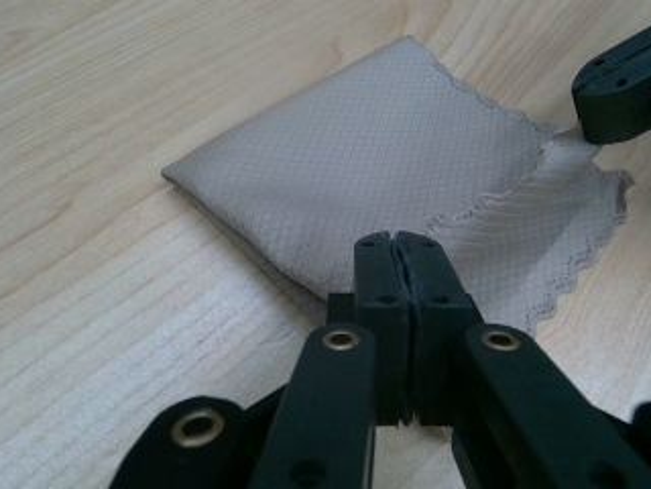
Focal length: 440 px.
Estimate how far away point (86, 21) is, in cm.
19.7
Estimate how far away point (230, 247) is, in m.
0.14
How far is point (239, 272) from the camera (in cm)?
13.9
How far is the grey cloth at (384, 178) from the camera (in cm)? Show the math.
Physical size ≈ 13.0 cm
Edge pixels: (265, 112), (574, 284)
Apparent size = sqrt((574 - 265)^2 + (284 - 112)^2) = 354 px
Distance = focal length * physical size / apparent size = 440 * 13.0 / 354 = 16.2 cm
